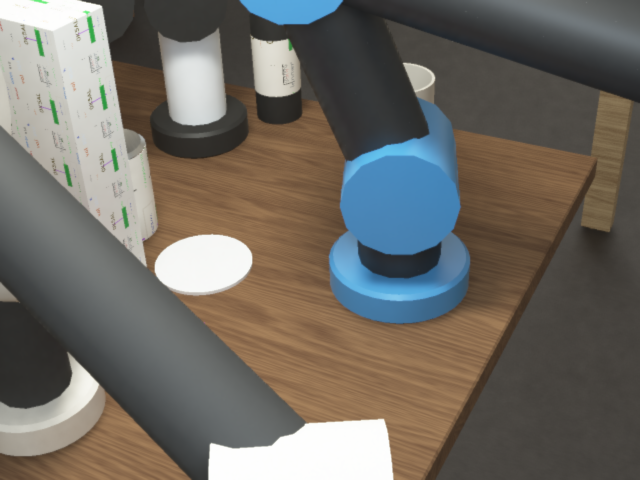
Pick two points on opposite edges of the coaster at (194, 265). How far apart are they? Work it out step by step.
Real span ≈ 10.0 cm
Edges: (155, 265), (251, 265)
Span in pixels = 251 - 155 = 96 px
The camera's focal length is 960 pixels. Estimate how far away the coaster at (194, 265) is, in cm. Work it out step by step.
Distance from the camera = focal length × real span / span in pixels = 960 × 10.0 / 96 = 100.0 cm
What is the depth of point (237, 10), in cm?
342.2
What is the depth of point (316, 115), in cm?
126.1
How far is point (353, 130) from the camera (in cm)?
82.2
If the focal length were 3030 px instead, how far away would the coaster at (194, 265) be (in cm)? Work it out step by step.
Distance from the camera = focal length × real span / span in pixels = 3030 × 10.0 / 96 = 315.6 cm
